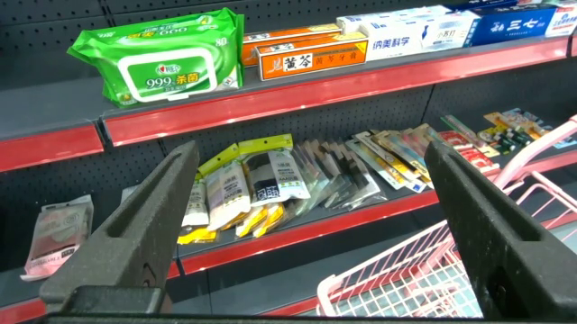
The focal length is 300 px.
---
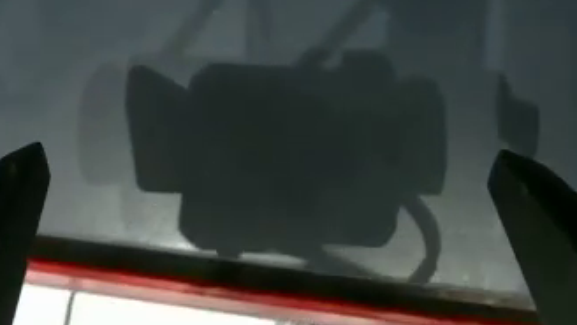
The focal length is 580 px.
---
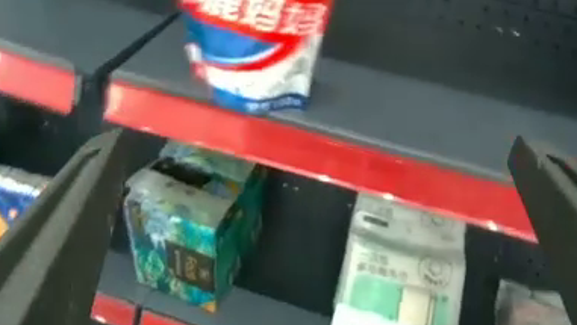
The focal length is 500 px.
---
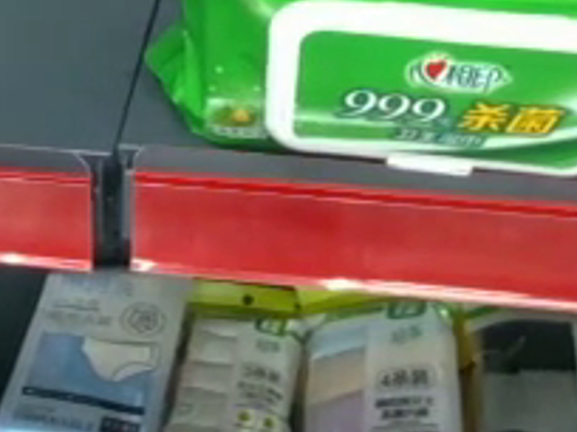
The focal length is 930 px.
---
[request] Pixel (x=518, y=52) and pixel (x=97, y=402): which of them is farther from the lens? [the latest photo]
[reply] That's pixel (x=97, y=402).
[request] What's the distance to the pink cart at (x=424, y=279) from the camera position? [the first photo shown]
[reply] Close to 42.3 in.
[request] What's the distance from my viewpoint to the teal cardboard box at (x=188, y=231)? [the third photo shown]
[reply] I'd say 24.2 in.
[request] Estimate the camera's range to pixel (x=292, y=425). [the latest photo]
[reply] It's roughly 27.6 in from the lens.
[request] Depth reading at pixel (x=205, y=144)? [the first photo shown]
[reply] Depth: 33.2 in.
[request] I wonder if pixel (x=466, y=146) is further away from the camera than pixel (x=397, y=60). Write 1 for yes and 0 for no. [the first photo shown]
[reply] 1
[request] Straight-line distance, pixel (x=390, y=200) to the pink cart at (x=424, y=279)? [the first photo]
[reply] I get 19.5 in.
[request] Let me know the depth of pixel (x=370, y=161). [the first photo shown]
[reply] Pixel (x=370, y=161) sits about 34.3 in away.
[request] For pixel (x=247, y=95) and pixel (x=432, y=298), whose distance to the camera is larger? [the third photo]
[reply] I'd go with pixel (x=432, y=298).
